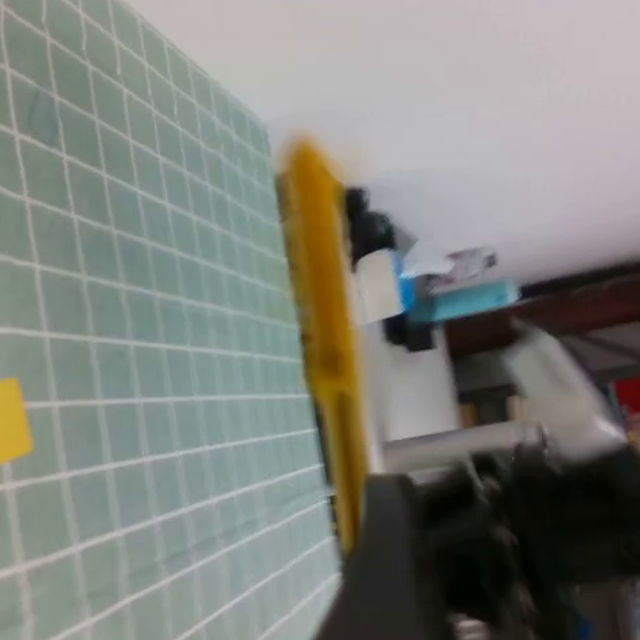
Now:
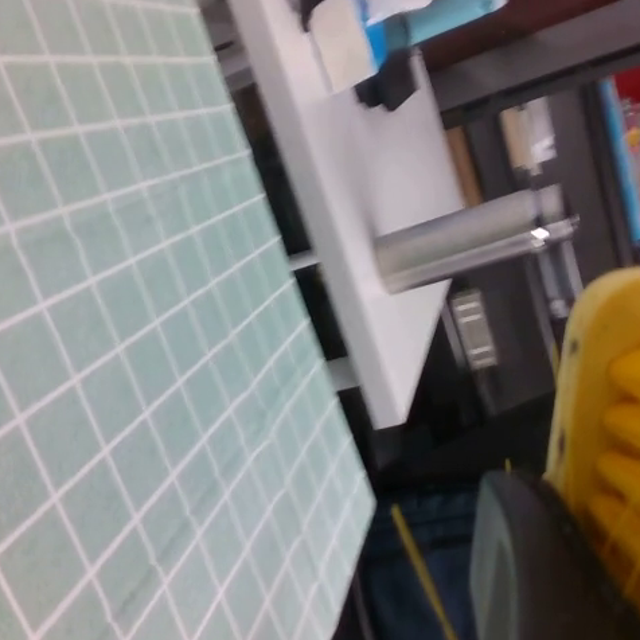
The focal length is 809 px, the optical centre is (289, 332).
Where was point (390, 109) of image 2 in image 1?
[410, 350]
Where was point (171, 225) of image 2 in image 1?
[238, 347]
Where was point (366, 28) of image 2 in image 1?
[398, 279]
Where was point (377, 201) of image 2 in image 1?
[389, 416]
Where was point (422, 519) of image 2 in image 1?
out of view
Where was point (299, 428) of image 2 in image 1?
[300, 539]
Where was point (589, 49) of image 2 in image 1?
[592, 360]
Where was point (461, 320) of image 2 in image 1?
hidden
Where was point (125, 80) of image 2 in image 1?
[228, 249]
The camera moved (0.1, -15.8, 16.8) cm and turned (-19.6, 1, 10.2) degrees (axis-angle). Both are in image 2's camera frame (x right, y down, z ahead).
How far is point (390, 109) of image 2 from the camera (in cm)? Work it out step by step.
Same point in image 1: (410, 350)
Lens distortion: small
Without the rotation = (410, 350) rotated by (19.6, -1, -10.2) degrees = (378, 44)
Shift in y = 44 - 109 = -65 px
Pixels from centre = 44 - 332 = -288 px
Depth = (focal length × move down - pixels from centre × move ahead) / shift = (809 × (-15.8) - (-288) × 16.8) / (-65) = (-12782.2 - (-4838.4)) / (-65) = -7943.8 / (-65) = 122.2 cm
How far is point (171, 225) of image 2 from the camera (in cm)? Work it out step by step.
Same point in image 1: (238, 347)
Lens distortion: small
Without the rotation = (238, 347) rotated by (19.6, -1, -10.2) degrees = (199, 73)
Shift in y = 73 - 225 = -152 px
Pixels from centre = 73 - 332 = -259 px
Depth = (focal length × move down - pixels from centre × move ahead) / shift = (809 × (-15.8) - (-259) × 16.8) / (-152) = (-12782.2 - (-4351.2)) / (-152) = -8431 / (-152) = 55.5 cm
